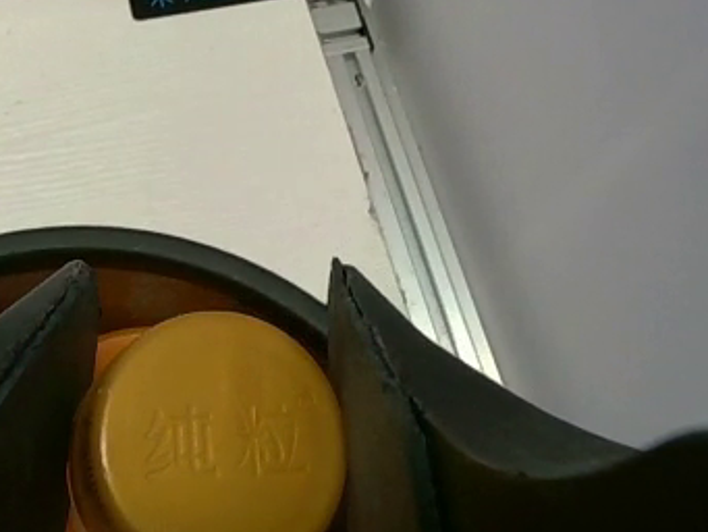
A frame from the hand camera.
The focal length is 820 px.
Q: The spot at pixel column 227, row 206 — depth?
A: around 47.1 centimetres
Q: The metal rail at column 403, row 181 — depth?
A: around 52.5 centimetres
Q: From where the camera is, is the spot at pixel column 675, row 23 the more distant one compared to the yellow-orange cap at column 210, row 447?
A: yes
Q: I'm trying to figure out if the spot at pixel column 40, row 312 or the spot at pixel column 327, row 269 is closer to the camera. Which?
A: the spot at pixel column 40, row 312
